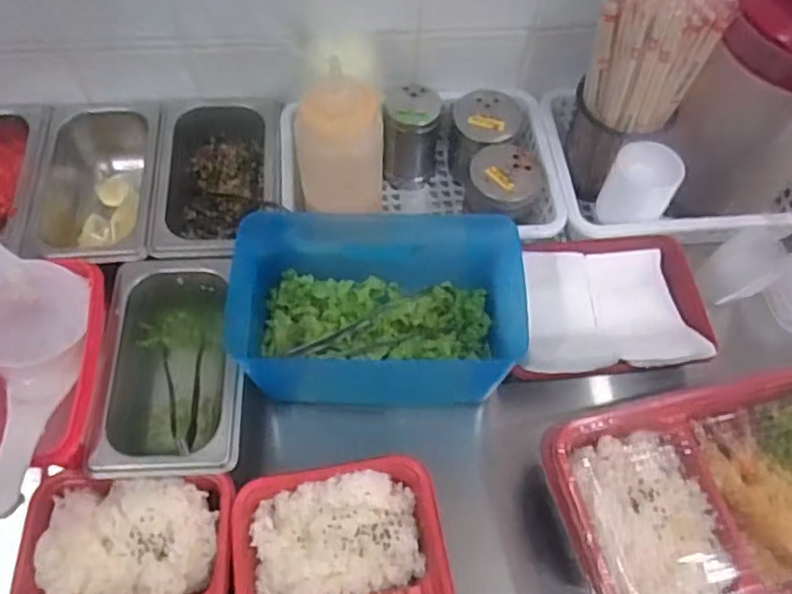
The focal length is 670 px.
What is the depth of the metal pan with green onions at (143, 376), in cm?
52.4
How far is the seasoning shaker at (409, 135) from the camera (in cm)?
62.7
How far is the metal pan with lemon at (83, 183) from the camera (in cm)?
60.6
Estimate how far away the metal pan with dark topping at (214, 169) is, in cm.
61.4
